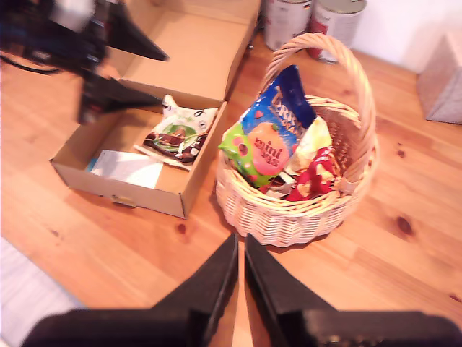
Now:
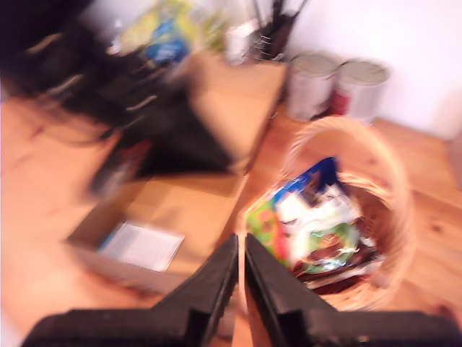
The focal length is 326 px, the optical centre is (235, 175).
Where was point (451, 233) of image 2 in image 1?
[411, 155]
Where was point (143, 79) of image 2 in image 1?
moved
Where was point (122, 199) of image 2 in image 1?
[103, 125]
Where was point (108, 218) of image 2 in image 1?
[91, 143]
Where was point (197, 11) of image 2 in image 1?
out of view
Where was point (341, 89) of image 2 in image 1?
[318, 16]
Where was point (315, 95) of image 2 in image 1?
[293, 24]
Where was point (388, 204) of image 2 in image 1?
[356, 125]
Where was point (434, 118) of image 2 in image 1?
[406, 50]
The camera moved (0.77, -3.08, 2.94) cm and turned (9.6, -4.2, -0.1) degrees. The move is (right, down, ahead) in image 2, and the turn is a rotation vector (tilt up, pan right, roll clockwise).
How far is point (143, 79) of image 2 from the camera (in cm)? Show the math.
Same point in image 1: it moved, so can't triangulate
Depth ≈ 22.8 cm
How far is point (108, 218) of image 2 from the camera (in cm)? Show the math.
Same point in image 1: (91, 143)
Lens distortion: small
Without the rotation = (91, 143) rotated by (-9.6, 4.2, 0.1) degrees = (119, 198)
Shift in y = 198 - 218 = -20 px
Pixels from centre = 198 - 175 = 23 px
Depth = (focal length * move down - pixels from centre * move ahead) / shift = (326 * (-3.08) - 23 * 2.94) / (-20) = (-1004.08 - 67.62) / (-20) = -1071.7 / (-20) = 53.6 cm
